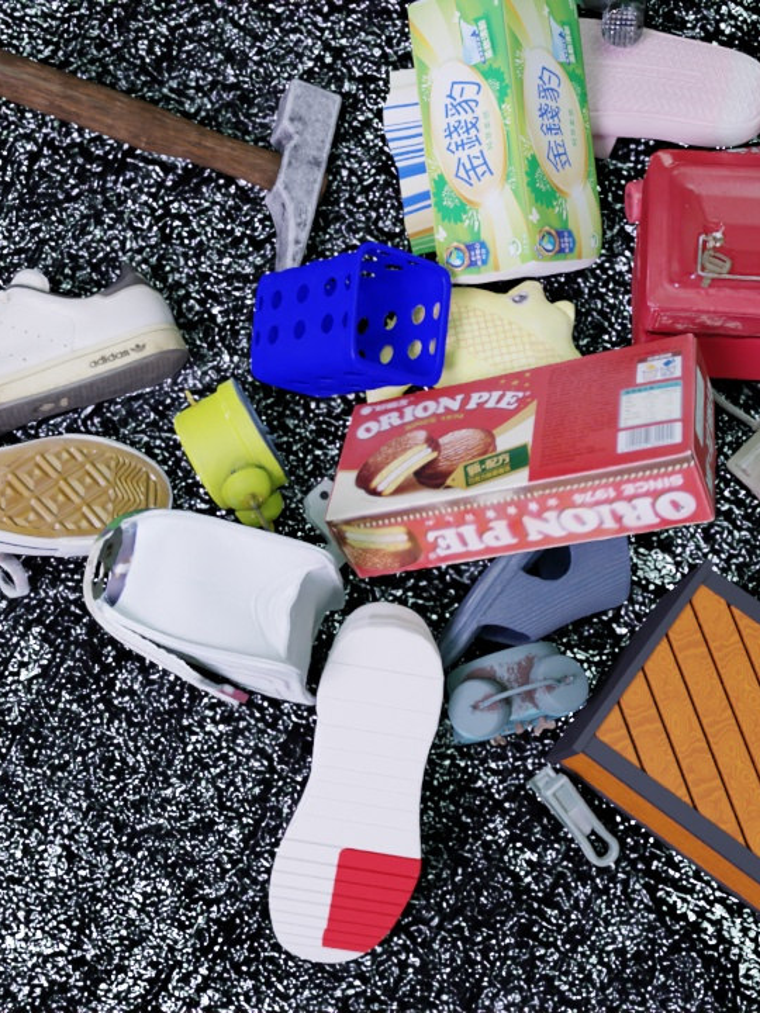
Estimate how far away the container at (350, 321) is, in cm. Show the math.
Edge pixels: (252, 319), (448, 319)
Actual size across the view: about 13.5 cm
Apparent size = 448 - 252 = 196 px
Focal length: about 1290 px
Depth = focal length * actual size / apparent size = 1290 * 13.5 / 196 = 88.9 cm
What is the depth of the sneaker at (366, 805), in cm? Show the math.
Edge pixels: (409, 608), (321, 961)
Actual size across the view: about 23.8 cm
Apparent size = sqrt((409 - 321)^2 + (961 - 608)^2) = 364 px
Depth = focal length * actual size / apparent size = 1290 * 23.8 / 364 = 84.3 cm
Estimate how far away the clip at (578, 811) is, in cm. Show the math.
Edge pixels: (539, 771), (614, 863)
Actual size across the view: about 7.9 cm
Apparent size = sqrt((614 - 539)^2 + (863 - 771)^2) = 119 px
Depth = focal length * actual size / apparent size = 1290 * 7.9 / 119 = 85.6 cm
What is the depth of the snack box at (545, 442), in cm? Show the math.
Edge pixels: (332, 488), (713, 424)
Actual size across the view: about 24.5 cm
Apparent size = sqrt((713 - 332)^2 + (488 - 424)^2) = 386 px
Depth = focal length * actual size / apparent size = 1290 * 24.5 / 386 = 81.9 cm
